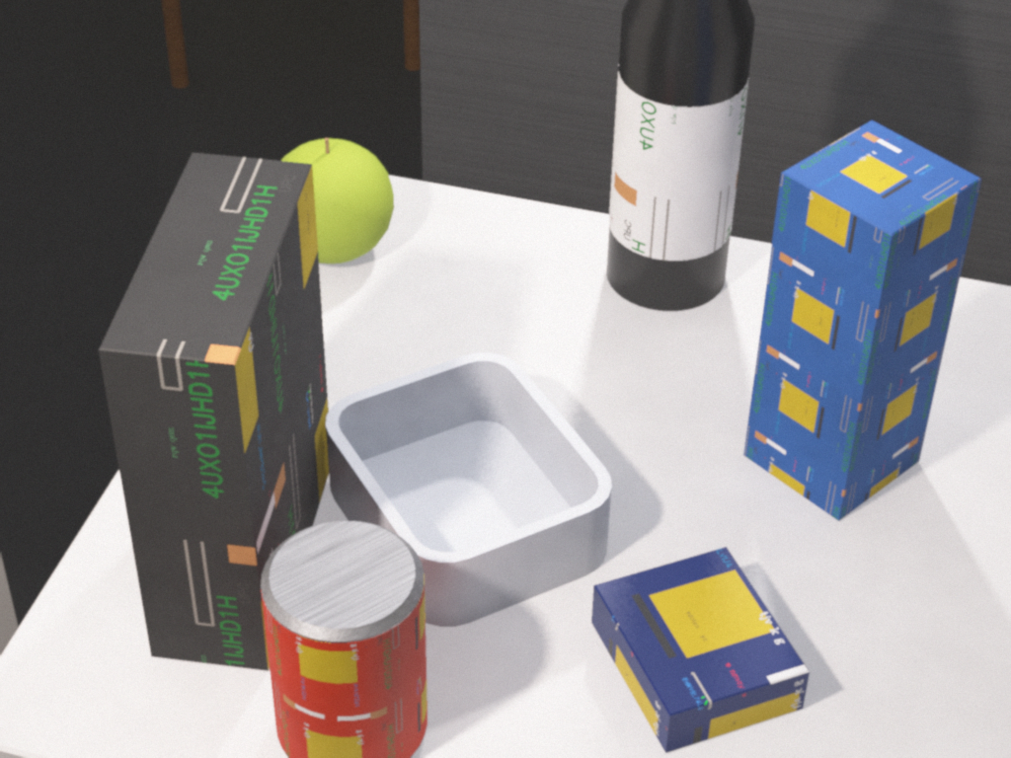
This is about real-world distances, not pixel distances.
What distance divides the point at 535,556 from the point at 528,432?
106 mm

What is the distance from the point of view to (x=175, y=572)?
2.972 ft

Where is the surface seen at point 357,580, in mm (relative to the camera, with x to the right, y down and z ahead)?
(-67, 91, 845)

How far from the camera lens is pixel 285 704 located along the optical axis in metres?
0.871

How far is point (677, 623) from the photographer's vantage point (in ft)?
3.064

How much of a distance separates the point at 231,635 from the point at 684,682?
225 millimetres

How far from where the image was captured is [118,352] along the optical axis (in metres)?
0.815

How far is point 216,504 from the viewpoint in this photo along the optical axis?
870mm

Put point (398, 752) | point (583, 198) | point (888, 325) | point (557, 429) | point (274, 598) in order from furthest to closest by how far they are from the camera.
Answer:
1. point (583, 198)
2. point (557, 429)
3. point (888, 325)
4. point (398, 752)
5. point (274, 598)

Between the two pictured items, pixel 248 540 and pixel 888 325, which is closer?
pixel 248 540

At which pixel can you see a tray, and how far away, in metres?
(472, 483), 1.045 metres

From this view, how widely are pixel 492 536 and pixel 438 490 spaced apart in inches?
1.81

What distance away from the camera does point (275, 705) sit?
2.908 feet

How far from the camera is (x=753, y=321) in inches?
45.65

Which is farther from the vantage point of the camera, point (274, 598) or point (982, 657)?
point (982, 657)

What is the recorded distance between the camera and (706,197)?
3.650 ft

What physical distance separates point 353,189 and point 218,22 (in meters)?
2.129

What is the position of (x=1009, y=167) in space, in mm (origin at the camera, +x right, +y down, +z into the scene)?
(387, -163, 1439)
